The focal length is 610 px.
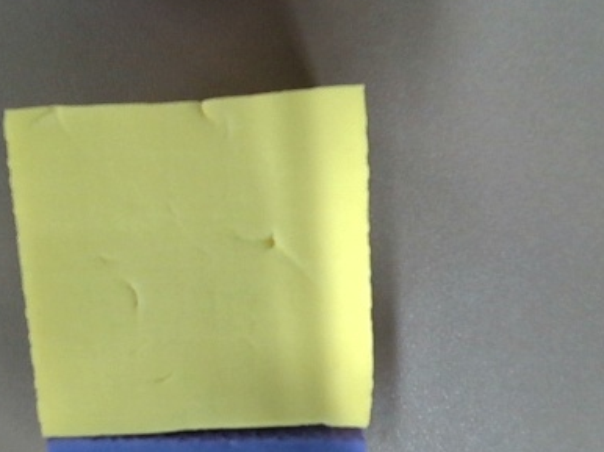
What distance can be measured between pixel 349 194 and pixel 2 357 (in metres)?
0.118

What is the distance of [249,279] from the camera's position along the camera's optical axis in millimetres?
102

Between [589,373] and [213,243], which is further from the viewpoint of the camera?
[589,373]

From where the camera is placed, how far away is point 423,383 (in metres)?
0.164

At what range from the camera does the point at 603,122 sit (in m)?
0.162

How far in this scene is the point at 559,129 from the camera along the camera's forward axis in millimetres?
162

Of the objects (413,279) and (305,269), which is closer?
(305,269)

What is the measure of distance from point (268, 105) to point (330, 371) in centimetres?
4.6

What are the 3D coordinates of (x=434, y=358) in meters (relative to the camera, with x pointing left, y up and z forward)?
(-0.036, -0.036, 0.164)

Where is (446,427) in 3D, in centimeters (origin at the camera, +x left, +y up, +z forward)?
(-4.0, -5.6, 16.5)

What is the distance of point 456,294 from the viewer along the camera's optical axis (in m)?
0.163

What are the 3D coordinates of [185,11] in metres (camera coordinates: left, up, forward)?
(0.030, 0.054, 0.158)

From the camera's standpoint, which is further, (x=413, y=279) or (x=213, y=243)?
(x=413, y=279)

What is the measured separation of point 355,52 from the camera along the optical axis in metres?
0.161

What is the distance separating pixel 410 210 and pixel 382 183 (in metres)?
0.010

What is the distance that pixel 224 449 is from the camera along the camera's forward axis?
0.102 meters

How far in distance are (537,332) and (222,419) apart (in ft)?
0.322

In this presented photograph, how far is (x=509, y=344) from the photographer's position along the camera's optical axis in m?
0.164

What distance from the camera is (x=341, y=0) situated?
160 millimetres

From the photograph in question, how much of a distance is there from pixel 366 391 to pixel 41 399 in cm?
5.7
